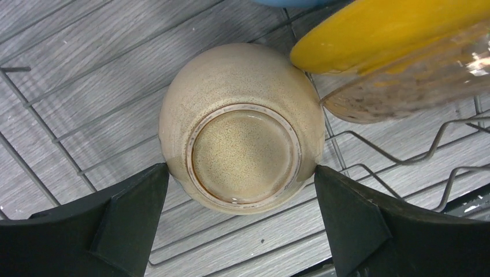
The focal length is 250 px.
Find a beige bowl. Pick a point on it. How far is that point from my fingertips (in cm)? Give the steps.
Where the fingertips would meet: at (239, 169), depth ≈ 14.9 cm
Beige bowl: at (242, 135), depth ≈ 12.7 cm
Ahead = object depth − fingertip depth = 12.7 − 14.9 = -2.2 cm
Right of the fingertips ≈ 0.2 cm
Down from the fingertips ≈ -2.0 cm
Distance = √(ahead² + right² + down²) = √((-2.2)² + 0.2² + (-2.0)²) = 3.0 cm
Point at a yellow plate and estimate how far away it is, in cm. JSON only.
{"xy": [377, 30], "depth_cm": 8.3}
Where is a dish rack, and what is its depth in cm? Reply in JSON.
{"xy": [298, 21], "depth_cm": 18.4}
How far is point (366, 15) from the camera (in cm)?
8.1
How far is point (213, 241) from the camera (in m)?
0.247
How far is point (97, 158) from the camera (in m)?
0.216
